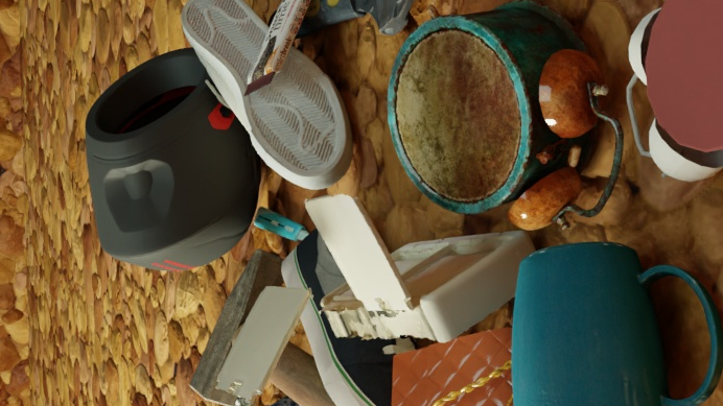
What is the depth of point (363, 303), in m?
0.55
